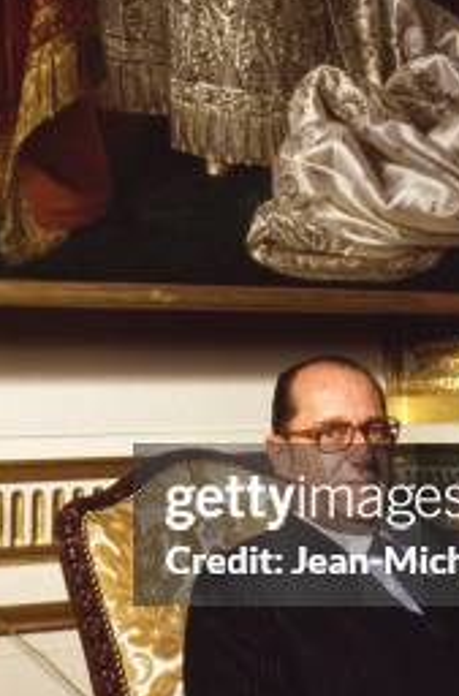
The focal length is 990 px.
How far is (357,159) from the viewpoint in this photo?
1.95 m

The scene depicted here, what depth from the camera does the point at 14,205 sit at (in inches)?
67.9

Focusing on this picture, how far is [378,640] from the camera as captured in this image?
1345mm

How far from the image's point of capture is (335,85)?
200 cm

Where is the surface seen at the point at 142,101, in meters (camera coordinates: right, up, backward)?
(-0.17, 0.47, -1.86)

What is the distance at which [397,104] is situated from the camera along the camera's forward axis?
2054mm

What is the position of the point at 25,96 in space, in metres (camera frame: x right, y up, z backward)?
(-0.36, 0.45, -1.75)

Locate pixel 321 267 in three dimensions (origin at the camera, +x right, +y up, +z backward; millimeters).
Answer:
(182, 160, -1934)

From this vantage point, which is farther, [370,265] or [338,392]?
[370,265]

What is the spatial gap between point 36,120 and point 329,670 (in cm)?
103

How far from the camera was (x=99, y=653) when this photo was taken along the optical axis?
4.62ft

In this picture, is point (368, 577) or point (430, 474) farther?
point (430, 474)

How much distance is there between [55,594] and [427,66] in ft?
4.28

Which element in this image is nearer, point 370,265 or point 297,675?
point 297,675

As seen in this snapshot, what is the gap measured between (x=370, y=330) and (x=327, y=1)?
2.34ft

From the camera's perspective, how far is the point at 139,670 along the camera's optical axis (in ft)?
4.64

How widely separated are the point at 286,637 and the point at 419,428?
2.51 feet

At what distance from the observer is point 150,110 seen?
6.12 ft

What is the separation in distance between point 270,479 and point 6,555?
0.49m

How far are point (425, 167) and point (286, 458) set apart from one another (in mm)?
823

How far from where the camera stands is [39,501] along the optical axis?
1.80 metres
